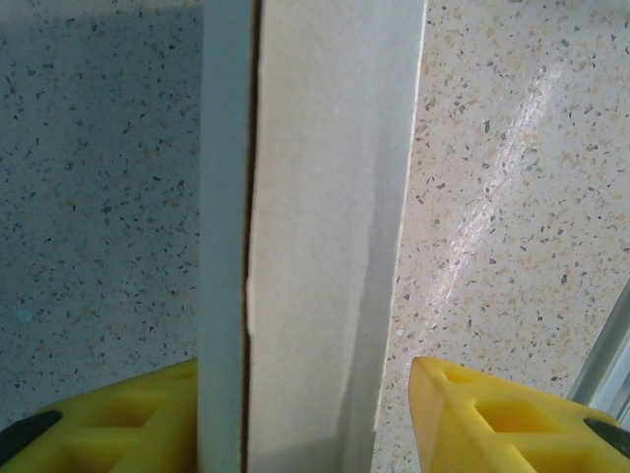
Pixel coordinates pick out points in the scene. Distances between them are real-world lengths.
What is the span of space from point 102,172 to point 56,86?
0.04 m

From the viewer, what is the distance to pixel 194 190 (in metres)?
0.18

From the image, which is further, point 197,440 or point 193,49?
point 193,49

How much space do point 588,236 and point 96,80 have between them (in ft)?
0.80

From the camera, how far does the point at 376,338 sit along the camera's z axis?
0.202 ft

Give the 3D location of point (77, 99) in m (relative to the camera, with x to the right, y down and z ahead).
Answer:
(-0.110, -0.063, 0.175)

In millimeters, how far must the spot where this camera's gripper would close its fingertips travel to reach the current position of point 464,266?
121

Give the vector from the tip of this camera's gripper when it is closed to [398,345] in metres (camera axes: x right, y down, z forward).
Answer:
(0.041, 0.022, 0.103)

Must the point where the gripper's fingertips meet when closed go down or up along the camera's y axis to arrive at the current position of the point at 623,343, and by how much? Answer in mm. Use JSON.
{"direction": "down", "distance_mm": 21}

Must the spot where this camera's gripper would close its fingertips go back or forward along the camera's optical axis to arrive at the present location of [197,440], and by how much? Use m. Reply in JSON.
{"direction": "back", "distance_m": 0.022}

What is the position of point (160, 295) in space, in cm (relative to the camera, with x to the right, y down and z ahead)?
(-7.7, 3.0, 19.2)

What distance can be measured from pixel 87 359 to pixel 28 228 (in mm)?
73

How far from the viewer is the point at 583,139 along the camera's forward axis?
6.98 inches

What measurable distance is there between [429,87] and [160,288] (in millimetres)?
161

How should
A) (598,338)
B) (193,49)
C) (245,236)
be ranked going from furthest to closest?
(598,338) > (193,49) > (245,236)

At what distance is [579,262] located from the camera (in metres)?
0.19

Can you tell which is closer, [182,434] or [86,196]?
[182,434]

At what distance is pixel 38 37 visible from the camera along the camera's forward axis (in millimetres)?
171

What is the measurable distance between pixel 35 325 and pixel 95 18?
153 millimetres

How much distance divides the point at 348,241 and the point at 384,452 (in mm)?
194

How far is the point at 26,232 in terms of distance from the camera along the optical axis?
187 mm

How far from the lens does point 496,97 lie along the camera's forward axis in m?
0.17

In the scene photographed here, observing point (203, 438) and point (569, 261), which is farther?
point (569, 261)

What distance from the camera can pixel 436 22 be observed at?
0.17 metres

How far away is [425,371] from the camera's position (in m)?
0.08

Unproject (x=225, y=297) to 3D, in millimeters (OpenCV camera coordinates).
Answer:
(-13, 9, 56)

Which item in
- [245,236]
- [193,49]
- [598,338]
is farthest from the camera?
[598,338]
